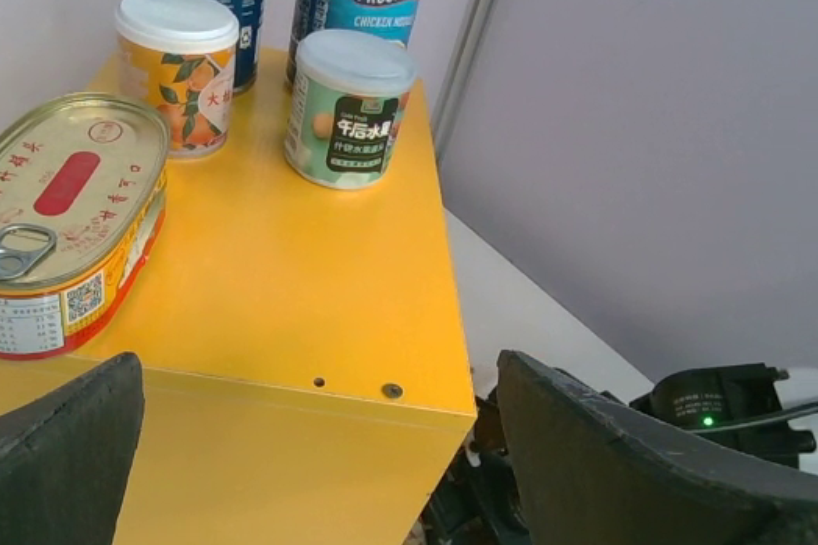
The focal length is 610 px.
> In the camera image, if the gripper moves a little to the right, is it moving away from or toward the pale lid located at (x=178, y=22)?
Away from
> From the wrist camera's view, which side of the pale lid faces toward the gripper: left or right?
Right
